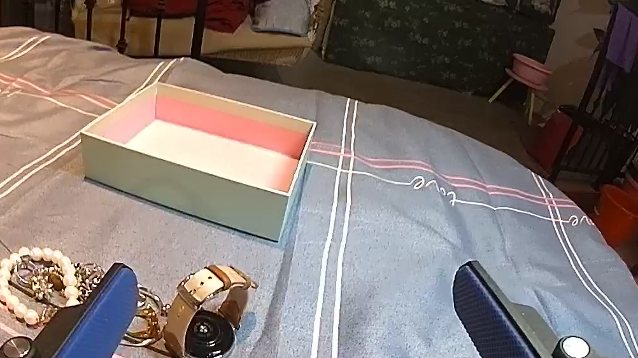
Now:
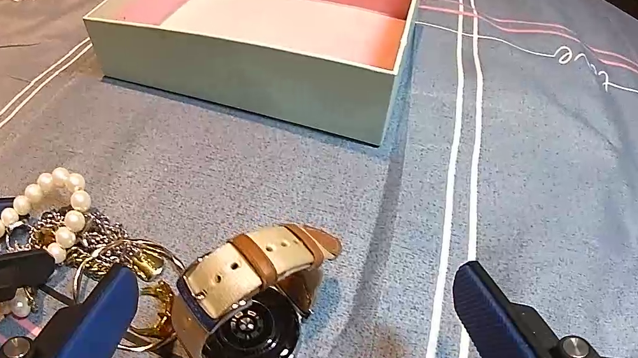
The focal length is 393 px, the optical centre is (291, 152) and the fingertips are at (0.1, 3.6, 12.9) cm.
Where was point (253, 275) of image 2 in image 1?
[220, 283]
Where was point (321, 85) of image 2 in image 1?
[240, 200]
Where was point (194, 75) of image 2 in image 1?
[153, 186]
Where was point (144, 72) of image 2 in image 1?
[120, 179]
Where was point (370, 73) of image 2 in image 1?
[273, 194]
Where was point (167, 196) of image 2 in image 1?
[144, 261]
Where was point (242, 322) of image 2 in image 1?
[201, 328]
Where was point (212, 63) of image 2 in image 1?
[166, 178]
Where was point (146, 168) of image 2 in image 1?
[127, 243]
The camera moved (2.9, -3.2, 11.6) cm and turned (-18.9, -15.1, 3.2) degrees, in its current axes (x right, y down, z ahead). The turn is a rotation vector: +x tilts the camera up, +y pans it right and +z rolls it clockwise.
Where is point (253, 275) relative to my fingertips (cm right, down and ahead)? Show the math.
In image 1: (220, 283)
Lens distortion: small
Corrected for the turn = (220, 283) rotated by (18.9, 15.1, -3.2) degrees = (330, 148)
Shift in y = 148 − 275 = -127 px
Pixels from centre = 148 − 152 = -4 px
Depth = (focal length × move down − pixels from centre × move ahead) ÷ shift = (393 × (-3.2) − (-4) × 11.6) ÷ (-127) = (-1257.6 − (-46.4)) ÷ (-127) = -1211.2 ÷ (-127) = 9.5 cm
Right of the camera = (x − centre x) × depth ÷ focal length = (253 − 291) × 9.5 ÷ 393 = -0.9 cm
Down from the camera = (y − centre y) × depth ÷ focal length = (275 − 152) × 9.5 ÷ 393 = 3.0 cm
From the fingertips = (right, down, depth) − fingertips = (-0.9, 3.0, 9.5) − (0.1, 3.6, 12.9) = (-1.0, -0.6, -3.4) cm
Between the fingers? maybe
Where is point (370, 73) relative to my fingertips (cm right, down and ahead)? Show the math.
In image 1: (273, 194)
Lens distortion: too large to triangulate
Depth by eye ≈ 17.6 cm
Right of the camera = (x − centre x) × depth ÷ focal length = (370 − 291) × 17.6 ÷ 393 = 3.5 cm
Down from the camera = (y − centre y) × depth ÷ focal length = (73 − 152) × 17.6 ÷ 393 = -3.5 cm
From the fingertips = (right, down, depth) − fingertips = (3.5, -3.5, 17.6) − (0.1, 3.6, 12.9) = (3.4, -7.1, 4.7) cm
Between the fingers? no
